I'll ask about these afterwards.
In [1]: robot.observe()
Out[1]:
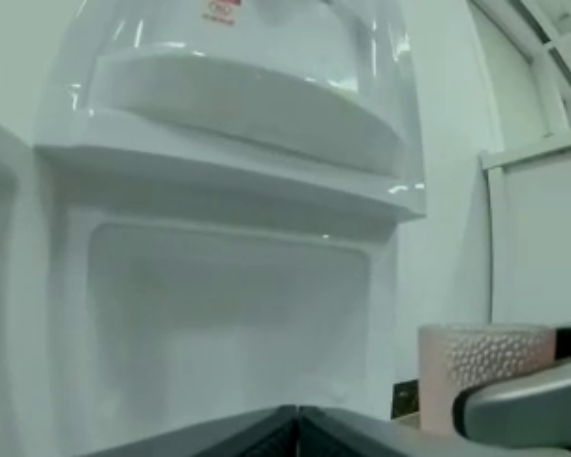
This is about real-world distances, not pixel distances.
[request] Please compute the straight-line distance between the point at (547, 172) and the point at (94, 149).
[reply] 40.7 inches or so.
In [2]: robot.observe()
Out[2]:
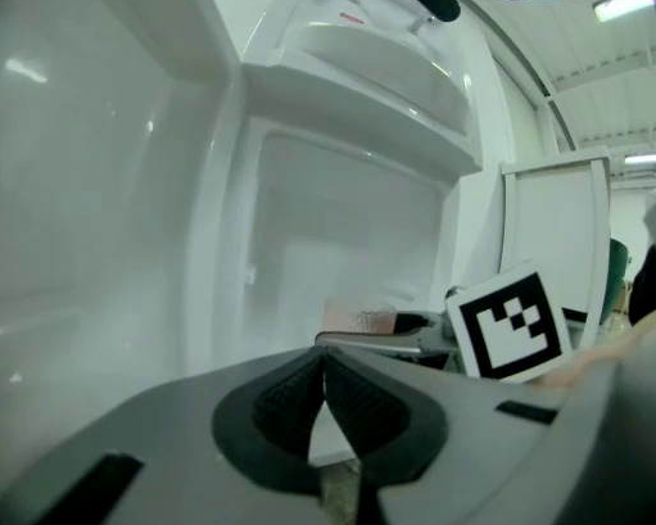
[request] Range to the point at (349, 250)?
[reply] Around 14.3 inches.
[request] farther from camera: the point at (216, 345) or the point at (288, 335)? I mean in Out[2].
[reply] I'd go with the point at (288, 335).
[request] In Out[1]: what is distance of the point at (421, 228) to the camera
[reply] About 26.2 inches.
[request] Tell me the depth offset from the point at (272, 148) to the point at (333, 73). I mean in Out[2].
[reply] Just about -2.0 inches.
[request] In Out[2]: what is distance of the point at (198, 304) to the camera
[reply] Around 4.7 inches.
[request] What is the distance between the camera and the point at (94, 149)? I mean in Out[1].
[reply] The point at (94, 149) sits about 5.2 inches away.
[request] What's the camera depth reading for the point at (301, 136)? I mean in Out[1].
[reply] Its depth is about 6.8 inches.
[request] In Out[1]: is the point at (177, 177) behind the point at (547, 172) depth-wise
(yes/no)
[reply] No
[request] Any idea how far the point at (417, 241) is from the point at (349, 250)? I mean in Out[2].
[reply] It comes to 5.2 inches.
